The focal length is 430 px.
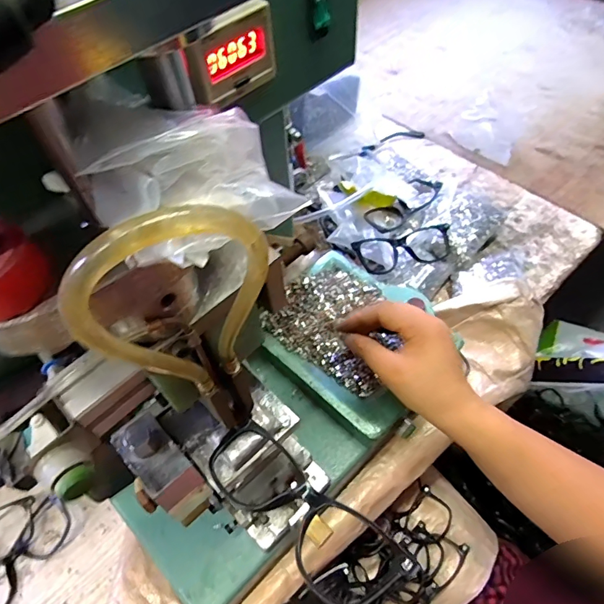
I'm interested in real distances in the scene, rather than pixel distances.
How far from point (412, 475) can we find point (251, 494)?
0.198 m

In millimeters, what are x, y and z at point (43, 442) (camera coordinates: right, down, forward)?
(-126, 69, 205)

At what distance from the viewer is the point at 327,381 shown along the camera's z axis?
1.428ft

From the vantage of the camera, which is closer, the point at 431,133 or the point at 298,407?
the point at 298,407

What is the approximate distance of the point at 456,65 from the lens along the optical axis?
126.2 centimetres

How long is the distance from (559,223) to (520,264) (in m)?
0.158

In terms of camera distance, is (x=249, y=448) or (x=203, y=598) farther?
(x=203, y=598)

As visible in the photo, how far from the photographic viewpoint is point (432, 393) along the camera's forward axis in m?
0.350

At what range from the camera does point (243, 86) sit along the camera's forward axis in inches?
9.17

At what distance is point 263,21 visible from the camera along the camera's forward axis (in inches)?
8.78

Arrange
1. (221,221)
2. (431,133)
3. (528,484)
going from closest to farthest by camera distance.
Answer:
(221,221) → (528,484) → (431,133)

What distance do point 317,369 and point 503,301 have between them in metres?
0.245

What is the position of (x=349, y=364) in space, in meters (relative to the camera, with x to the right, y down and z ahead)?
(0.049, 0.065, 0.442)

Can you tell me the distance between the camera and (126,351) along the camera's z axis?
0.165 m

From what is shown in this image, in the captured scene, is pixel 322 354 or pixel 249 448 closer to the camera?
pixel 249 448

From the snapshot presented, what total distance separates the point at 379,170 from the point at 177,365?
1.726ft

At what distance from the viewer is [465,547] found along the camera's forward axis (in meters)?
0.478

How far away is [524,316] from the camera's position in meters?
0.529

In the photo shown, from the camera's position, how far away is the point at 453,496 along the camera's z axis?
54.0 cm

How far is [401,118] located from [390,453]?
728 millimetres

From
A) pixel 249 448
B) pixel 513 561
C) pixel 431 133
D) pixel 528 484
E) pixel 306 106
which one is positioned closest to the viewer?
pixel 249 448

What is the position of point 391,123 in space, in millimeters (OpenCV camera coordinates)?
(183, -361, 924)

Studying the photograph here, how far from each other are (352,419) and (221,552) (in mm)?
167
